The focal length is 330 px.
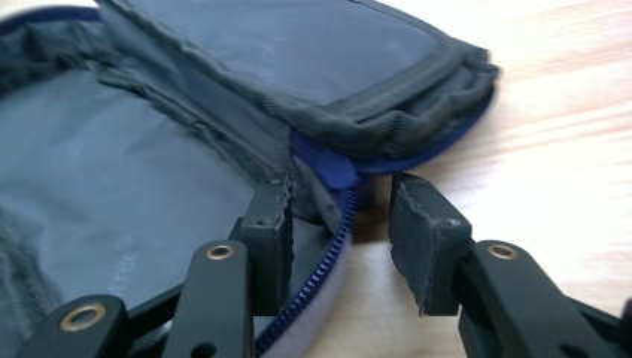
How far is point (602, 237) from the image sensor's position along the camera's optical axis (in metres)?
0.109

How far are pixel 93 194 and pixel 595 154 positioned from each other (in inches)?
8.35

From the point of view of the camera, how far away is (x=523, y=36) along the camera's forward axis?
0.153 metres

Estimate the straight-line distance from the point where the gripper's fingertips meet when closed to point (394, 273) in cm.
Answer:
3.5

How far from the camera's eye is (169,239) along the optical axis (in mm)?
129

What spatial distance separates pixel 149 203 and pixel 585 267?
0.550 feet

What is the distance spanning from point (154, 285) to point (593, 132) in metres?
0.176

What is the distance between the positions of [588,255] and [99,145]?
219 mm

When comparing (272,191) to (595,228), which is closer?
(272,191)

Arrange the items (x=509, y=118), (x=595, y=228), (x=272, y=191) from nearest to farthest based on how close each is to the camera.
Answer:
(x=272, y=191)
(x=595, y=228)
(x=509, y=118)

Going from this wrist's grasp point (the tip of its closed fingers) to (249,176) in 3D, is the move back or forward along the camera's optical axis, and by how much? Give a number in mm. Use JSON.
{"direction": "forward", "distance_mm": 27}

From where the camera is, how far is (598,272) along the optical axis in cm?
10.4

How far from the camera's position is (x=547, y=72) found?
0.464ft

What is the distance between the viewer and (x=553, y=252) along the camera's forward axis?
0.110 metres

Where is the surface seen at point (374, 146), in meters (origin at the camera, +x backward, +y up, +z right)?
(-0.089, 0.009, 0.016)

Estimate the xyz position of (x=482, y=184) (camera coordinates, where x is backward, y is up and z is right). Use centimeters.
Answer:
(-12.6, -0.2, 6.5)

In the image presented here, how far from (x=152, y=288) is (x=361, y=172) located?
85mm

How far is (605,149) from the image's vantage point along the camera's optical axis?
12.1 centimetres

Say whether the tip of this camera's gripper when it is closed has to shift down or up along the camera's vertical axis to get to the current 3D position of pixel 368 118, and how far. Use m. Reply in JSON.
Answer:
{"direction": "up", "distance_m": 0.023}

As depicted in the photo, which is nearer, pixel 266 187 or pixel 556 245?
pixel 266 187

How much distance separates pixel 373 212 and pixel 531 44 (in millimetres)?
116

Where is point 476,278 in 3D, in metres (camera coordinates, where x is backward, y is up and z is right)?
(-0.064, -0.020, 0.032)

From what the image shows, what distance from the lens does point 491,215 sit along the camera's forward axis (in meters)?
0.120

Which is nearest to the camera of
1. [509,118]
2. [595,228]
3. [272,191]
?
[272,191]

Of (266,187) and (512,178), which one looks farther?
(512,178)

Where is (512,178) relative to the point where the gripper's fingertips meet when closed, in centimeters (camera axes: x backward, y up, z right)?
(-1.2, 0.7, 6.7)

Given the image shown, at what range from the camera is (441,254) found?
0.069 metres
